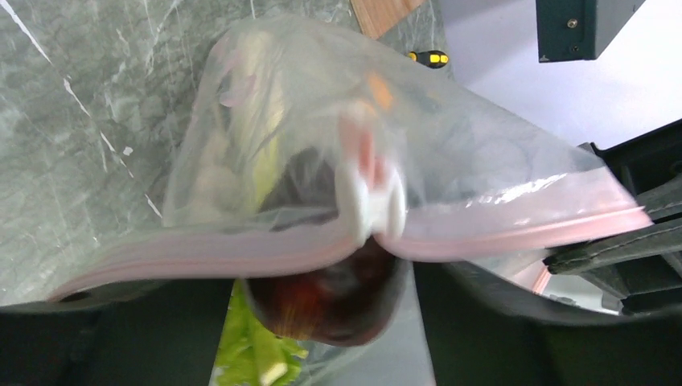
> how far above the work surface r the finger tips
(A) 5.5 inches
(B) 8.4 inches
(B)
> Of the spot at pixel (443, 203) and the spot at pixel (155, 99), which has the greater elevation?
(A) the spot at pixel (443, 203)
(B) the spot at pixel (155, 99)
(A)
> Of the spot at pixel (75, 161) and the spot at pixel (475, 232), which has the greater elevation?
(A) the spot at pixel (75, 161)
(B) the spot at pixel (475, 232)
(B)
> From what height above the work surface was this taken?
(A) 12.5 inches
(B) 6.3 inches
(A)
